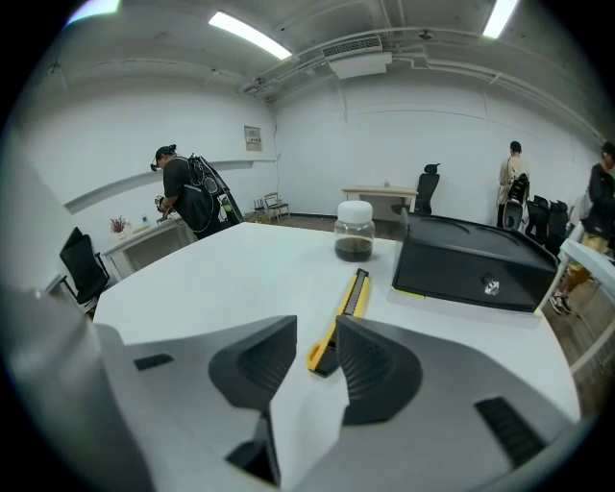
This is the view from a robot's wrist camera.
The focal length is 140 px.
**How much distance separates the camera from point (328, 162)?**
9.0 feet

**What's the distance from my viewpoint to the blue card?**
not found

